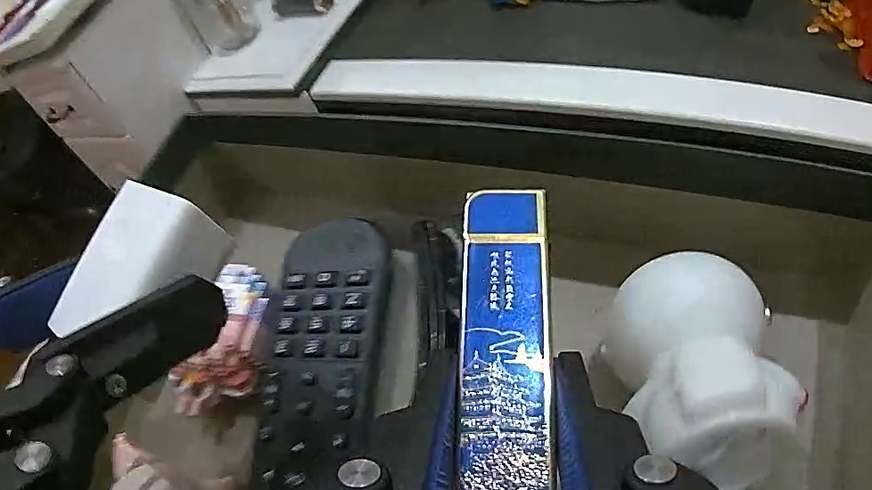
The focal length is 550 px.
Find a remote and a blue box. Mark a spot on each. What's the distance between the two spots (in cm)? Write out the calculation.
Remote: at (321, 335), depth ≈ 17.7 cm
Blue box: at (504, 379), depth ≈ 10.9 cm
Difference in the image plane ≈ 6.2 cm
Depth difference = 17.7 − 10.9 = 6.8 cm
Straight-line distance = √(difference in the image plane² + depth difference²) = √(6.2² + 6.8²) = 9.2 cm
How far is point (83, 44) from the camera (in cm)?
66.2
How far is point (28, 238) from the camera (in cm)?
128.7
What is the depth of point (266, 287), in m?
0.193
